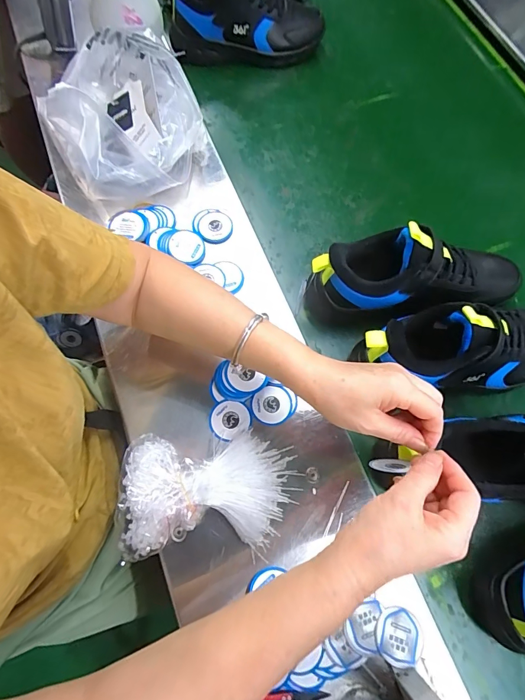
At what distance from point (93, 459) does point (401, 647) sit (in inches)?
14.86

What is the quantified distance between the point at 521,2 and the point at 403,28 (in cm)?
24.5

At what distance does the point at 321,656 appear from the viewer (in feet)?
1.193

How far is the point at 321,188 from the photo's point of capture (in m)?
0.603

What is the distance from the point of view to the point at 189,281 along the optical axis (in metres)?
0.371

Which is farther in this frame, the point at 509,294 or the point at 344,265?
the point at 509,294

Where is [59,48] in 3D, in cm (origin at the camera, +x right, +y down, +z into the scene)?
(-32.1, -47.6, 59.3)

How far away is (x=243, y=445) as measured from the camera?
0.415 m

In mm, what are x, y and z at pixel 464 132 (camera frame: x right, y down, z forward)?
(346, -373, 643)

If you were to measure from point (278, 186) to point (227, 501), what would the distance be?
1.536ft

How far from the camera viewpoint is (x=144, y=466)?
386 mm

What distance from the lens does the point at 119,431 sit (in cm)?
47.0

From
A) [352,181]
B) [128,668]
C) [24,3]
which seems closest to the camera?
[128,668]

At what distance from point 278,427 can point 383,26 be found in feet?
2.601

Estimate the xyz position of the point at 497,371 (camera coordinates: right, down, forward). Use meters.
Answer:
(0.279, 0.026, 0.445)

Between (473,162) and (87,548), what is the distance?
77.9cm

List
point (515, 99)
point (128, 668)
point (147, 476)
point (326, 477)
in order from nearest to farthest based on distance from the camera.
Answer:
point (128, 668), point (147, 476), point (326, 477), point (515, 99)

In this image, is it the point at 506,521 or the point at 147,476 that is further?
the point at 506,521

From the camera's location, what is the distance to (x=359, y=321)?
0.490 metres

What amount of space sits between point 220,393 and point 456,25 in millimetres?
847

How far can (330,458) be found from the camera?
0.430 meters

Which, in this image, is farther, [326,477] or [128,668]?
[326,477]

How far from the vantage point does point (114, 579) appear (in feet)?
1.567
